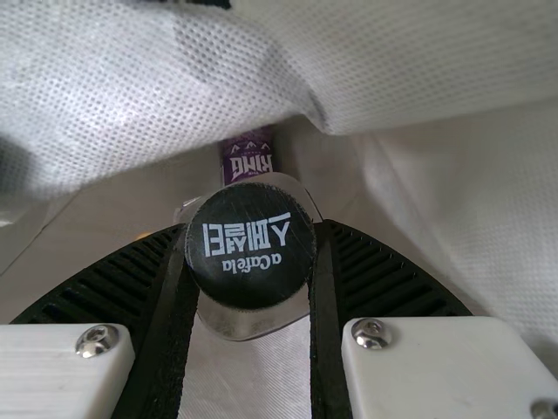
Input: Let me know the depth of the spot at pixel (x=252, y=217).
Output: 0.10 m
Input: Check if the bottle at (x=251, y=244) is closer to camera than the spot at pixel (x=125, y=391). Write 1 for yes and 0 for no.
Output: 0
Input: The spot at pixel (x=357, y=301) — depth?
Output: 0.08 m
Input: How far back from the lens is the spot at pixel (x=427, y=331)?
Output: 0.07 m
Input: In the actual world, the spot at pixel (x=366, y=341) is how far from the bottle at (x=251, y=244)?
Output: 0.04 m
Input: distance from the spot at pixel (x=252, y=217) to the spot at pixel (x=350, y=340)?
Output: 0.04 m
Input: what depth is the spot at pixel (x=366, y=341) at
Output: 0.06 m
